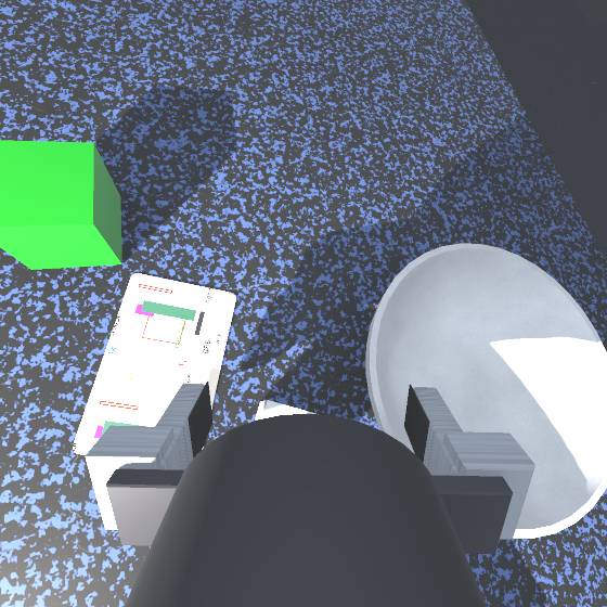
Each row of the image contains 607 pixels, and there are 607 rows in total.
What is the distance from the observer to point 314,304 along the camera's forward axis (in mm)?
188

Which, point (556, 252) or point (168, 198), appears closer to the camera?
point (168, 198)

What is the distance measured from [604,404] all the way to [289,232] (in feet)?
0.60

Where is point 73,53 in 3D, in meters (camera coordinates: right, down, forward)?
(-0.141, -0.153, 0.203)

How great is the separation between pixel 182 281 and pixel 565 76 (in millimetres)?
2284

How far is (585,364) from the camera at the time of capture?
172mm

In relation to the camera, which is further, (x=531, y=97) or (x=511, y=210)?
(x=531, y=97)

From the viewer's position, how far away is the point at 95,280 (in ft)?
0.55

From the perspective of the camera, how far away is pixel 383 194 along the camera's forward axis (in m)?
0.22

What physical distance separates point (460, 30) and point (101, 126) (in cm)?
31.2

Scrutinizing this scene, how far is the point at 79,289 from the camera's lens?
0.535ft

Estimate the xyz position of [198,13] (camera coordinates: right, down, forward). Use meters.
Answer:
(-0.074, -0.205, 0.235)

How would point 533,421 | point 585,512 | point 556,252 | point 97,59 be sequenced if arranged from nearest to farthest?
point 585,512
point 533,421
point 97,59
point 556,252

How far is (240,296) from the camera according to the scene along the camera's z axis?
0.18 metres

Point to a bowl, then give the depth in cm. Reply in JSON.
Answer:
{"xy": [499, 369], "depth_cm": 19.6}

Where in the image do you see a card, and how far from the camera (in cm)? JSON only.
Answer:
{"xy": [156, 353], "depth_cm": 16.1}

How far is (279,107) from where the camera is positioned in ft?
0.74

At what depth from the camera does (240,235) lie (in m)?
0.19

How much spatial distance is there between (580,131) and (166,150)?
2029mm

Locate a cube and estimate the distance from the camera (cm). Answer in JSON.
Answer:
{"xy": [57, 205], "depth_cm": 13.3}
